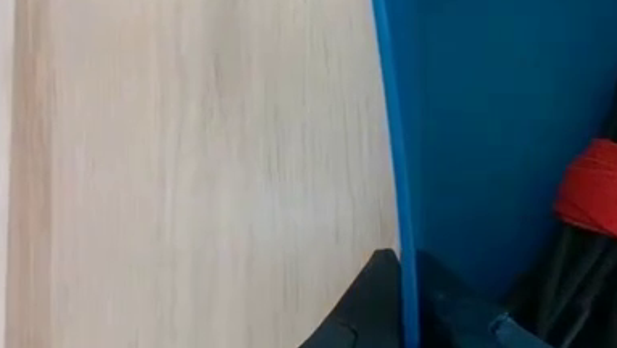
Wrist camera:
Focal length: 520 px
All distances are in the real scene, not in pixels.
* **spatial distance the spot at 223,181 to the spot at 13,242:** 7 cm.
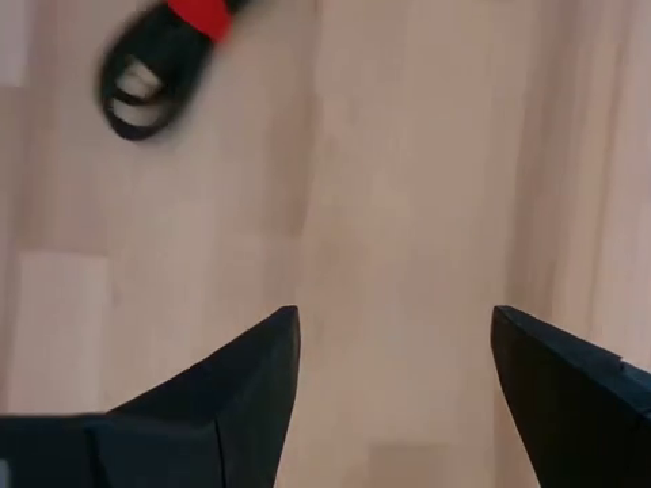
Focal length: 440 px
* **spatial distance the spot at 617,461 to the spot at 578,330:** 20 cm.
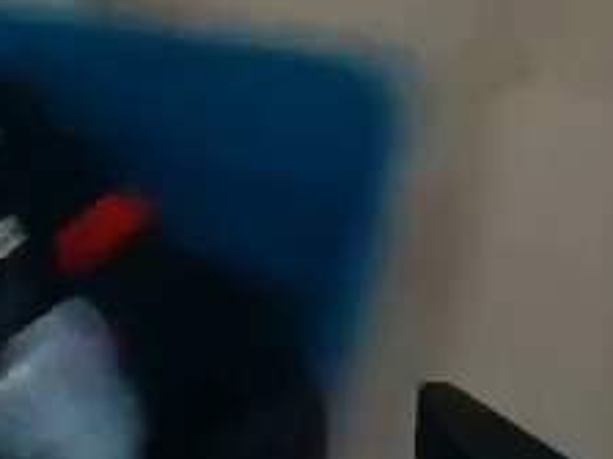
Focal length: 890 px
* **spatial distance the spot at 265,9 to the spot at 405,394:** 15 cm.
